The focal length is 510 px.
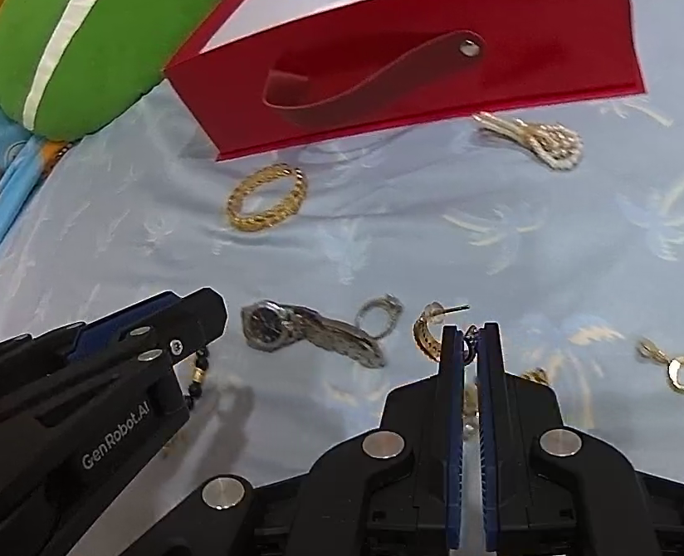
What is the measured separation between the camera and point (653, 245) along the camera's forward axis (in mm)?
194

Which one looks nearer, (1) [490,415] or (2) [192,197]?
(1) [490,415]

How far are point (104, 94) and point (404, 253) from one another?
54.6cm

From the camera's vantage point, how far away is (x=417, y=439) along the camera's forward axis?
0.286 feet

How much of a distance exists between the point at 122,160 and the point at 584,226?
47.7 centimetres

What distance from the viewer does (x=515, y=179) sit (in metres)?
0.254

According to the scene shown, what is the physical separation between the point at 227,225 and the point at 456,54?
18.6cm

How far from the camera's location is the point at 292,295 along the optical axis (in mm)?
280

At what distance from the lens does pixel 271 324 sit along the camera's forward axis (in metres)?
0.259

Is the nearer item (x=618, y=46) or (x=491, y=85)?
(x=618, y=46)

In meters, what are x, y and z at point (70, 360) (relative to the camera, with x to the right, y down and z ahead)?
(-0.094, 0.030, 0.158)

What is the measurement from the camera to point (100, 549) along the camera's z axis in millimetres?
239

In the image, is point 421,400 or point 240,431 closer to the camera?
point 421,400

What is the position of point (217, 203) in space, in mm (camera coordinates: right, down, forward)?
(-93, -52, 370)

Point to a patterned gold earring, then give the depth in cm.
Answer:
(425, 333), 22.2 cm

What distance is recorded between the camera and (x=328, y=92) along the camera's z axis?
0.321 m

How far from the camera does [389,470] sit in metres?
0.078

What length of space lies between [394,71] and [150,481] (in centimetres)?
26.5
